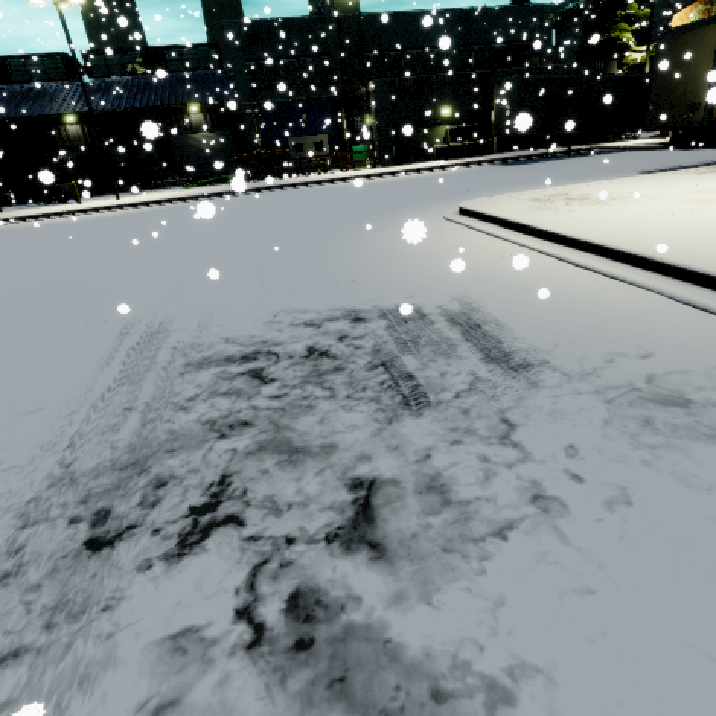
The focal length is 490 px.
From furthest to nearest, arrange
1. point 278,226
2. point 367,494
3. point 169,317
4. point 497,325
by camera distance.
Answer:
point 278,226
point 169,317
point 497,325
point 367,494

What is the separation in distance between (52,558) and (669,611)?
10.7ft

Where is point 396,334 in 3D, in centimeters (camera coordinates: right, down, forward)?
(45, -27, 546)

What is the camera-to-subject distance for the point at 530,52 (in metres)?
37.7

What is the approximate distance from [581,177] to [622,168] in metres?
2.83

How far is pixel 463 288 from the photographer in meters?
6.70

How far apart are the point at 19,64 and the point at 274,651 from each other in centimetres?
5328

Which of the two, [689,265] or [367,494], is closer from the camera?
[367,494]

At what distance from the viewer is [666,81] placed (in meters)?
14.8

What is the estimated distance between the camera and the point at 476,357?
15.3 feet

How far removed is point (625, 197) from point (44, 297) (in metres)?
12.1

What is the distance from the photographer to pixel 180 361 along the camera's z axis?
553cm

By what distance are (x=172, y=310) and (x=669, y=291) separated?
669 cm

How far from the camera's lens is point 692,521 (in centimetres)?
249

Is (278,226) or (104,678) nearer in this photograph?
(104,678)

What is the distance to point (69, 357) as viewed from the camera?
6124 mm

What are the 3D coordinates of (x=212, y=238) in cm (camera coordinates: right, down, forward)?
(-391, -326, 1350)

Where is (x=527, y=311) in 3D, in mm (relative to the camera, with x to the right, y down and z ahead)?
(2006, -550, 5593)

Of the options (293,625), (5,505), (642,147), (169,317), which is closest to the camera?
(293,625)

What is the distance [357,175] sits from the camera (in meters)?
26.9

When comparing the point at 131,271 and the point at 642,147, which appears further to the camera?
the point at 642,147

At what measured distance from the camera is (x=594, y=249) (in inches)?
282

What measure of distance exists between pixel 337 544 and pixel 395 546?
321 millimetres
